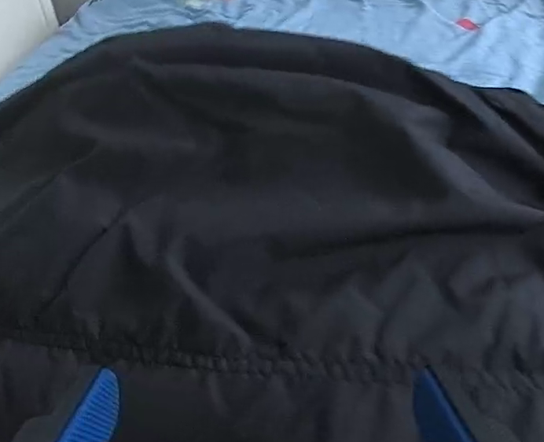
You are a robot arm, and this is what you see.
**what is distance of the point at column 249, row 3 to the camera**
1038 millimetres or so.

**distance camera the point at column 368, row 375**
That's 141 millimetres.

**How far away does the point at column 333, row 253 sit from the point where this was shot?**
Looks like 169 millimetres.

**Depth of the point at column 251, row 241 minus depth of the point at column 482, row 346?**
Depth difference is 22 millimetres.

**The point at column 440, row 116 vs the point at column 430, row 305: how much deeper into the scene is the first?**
44 millimetres farther.

